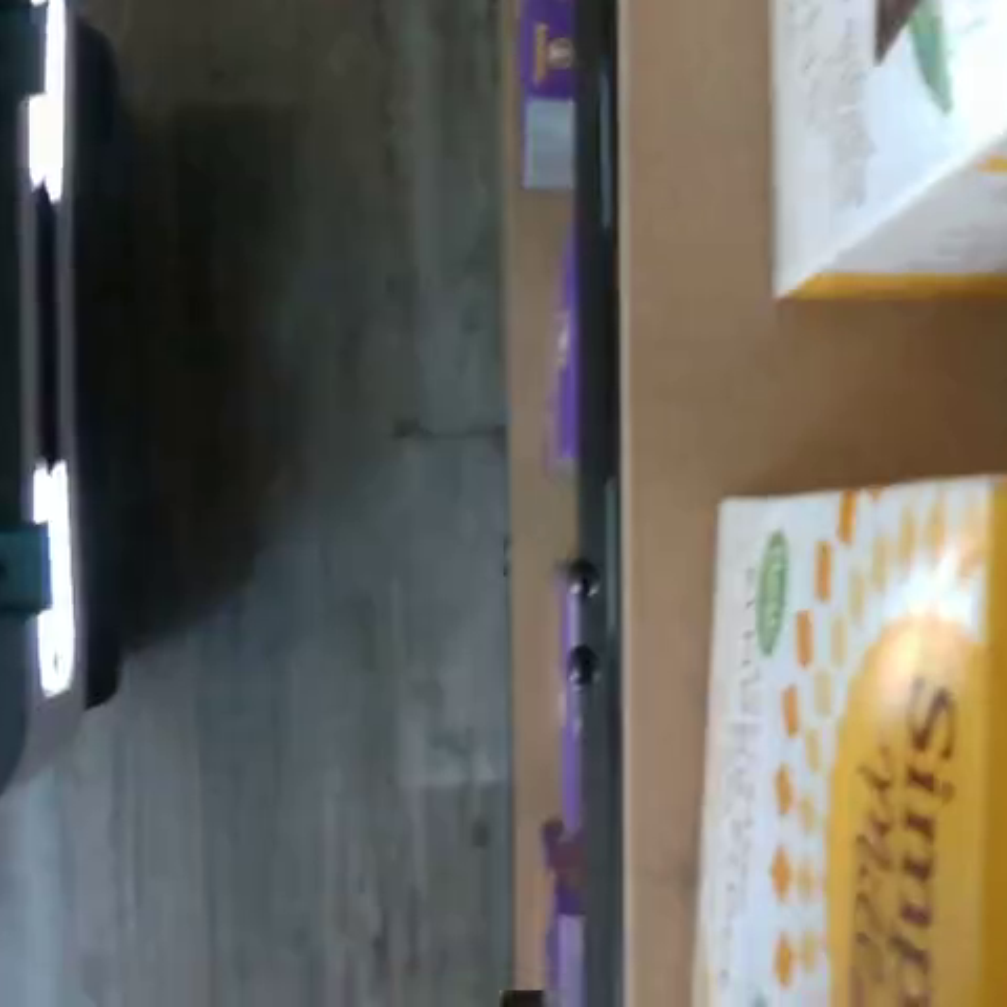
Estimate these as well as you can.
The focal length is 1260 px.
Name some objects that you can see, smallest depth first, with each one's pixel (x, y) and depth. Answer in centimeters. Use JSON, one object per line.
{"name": "purple box", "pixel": [546, 36], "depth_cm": 68.5}
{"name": "purple box", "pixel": [565, 934], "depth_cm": 69.3}
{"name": "purple box", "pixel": [565, 401], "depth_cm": 71.1}

